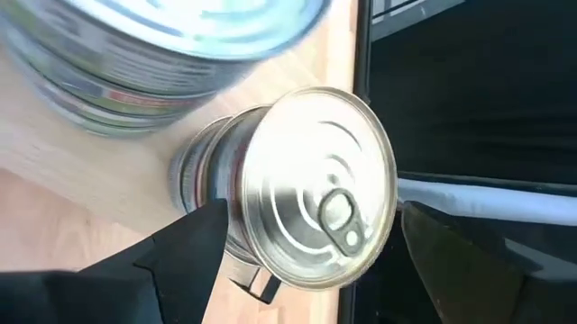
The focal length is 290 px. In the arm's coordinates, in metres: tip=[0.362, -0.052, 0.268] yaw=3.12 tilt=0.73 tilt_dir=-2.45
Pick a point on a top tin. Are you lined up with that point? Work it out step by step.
Top tin: at (317, 194)
Going straight down, the gripper lands at: (305, 212)
Error right in the image ≈ 0.006 m
Error up in the image ≈ 0.007 m
Image right, in the arm's axes = (cos(yaw), sin(yaw)) = (cos(3.12), sin(3.12)) = (-1.000, 0.022)
Image up, in the arm's axes = (-sin(yaw), cos(yaw)) = (-0.022, -1.000)
Move = error right · image right + error up · image up = 0.006 · (-1.000, 0.022) + 0.007 · (-0.022, -1.000) = (-0.006, -0.007) m
Goal = tip + move = (0.362, -0.052) + (-0.006, -0.007) = (0.356, -0.059) m
Length of the move = √((-0.006)² + (-0.007)²) = 0.009 m
Lined up (within 0.02 m)? 0.009 < 0.02, so yes
